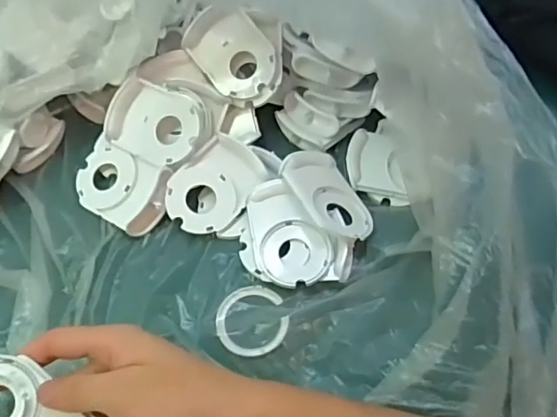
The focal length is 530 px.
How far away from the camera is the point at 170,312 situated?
37.5 cm

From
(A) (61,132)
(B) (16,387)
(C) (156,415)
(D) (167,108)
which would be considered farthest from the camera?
(A) (61,132)

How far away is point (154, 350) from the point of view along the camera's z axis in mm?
294

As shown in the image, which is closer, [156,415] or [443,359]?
[156,415]

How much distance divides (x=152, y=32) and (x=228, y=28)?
2.77 inches

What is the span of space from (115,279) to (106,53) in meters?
0.178

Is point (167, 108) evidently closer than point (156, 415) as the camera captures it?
No

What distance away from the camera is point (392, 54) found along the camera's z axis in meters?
0.339

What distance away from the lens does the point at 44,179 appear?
17.37 inches

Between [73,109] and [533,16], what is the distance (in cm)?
44.4

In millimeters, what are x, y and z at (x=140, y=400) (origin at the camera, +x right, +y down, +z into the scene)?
(-72, 100, 278)

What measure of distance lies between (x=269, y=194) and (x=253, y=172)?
0.99 inches

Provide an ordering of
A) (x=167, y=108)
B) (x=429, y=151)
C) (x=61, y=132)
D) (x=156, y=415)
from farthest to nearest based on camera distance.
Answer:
(x=61, y=132)
(x=167, y=108)
(x=429, y=151)
(x=156, y=415)

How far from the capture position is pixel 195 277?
0.398m

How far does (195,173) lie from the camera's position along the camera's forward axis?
42.0 centimetres

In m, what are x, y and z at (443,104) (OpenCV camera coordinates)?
(0.101, -0.064, 0.321)

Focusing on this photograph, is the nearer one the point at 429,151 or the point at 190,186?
the point at 429,151

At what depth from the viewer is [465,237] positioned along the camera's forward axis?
0.317 metres

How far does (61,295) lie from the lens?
38.6cm

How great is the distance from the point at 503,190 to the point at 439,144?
4.9 centimetres

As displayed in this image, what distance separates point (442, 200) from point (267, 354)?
0.508 feet

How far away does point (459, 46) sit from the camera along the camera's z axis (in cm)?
31.5

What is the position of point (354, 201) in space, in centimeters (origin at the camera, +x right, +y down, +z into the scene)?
(6.1, -0.6, 41.7)
